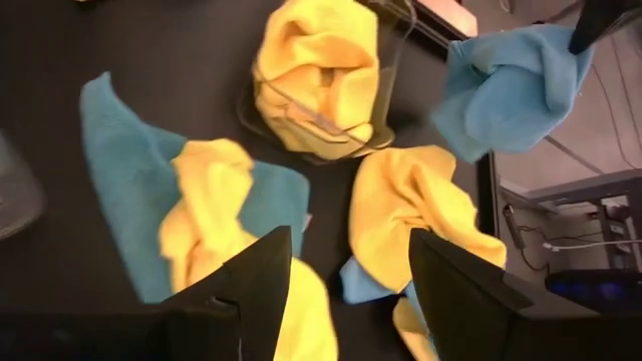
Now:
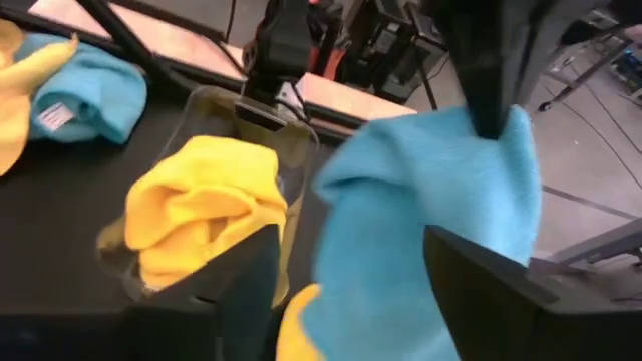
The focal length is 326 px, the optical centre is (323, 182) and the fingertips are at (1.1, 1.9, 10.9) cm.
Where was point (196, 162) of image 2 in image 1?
[324, 8]
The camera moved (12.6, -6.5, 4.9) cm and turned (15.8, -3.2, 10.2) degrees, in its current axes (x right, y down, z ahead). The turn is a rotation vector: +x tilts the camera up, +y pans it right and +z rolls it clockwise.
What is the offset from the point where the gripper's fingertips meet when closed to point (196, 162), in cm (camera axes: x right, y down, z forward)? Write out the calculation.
In image 1: (324, 8)
Lens distortion: small
Corrected for the turn = (324, 8) rotated by (-15.8, 3.2, -10.2) degrees = (321, 111)
Disparity in x = 321 - 196 = 125 px
Pixels from centre = 321 - 323 = -2 px
Depth = (focal length * move right - pixels from centre * move ahead) / disparity = (326 * 12.6 - (-2) * 4.9) / 125 = (4107.6 - (-9.8)) / 125 = 4117.4 / 125 = 32.9 cm
Right of the camera = (x - centre x) * depth / focal length = (196 - 323) * 32.9 / 326 = -12.8 cm
Down from the camera = (y - centre y) * depth / focal length = (162 - 182) * 32.9 / 326 = -2.0 cm
From the fingertips = (right, down, depth) - fingertips = (-12.8, -2.0, 32.9) - (1.1, 1.9, 10.9) = (-13.9, -3.9, 22.0) cm
Between the fingers? no
